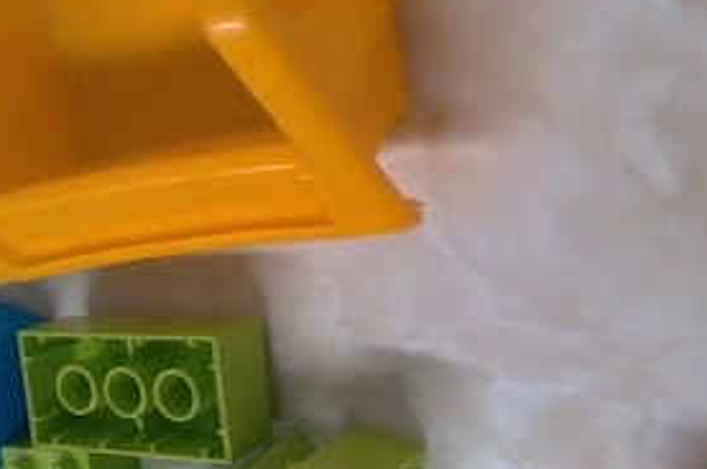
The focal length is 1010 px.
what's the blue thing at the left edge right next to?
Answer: a green toy brick
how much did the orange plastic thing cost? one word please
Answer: unknown
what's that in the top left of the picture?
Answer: an orange plastic bin or container
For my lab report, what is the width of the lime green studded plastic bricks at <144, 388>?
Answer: 34 mm.
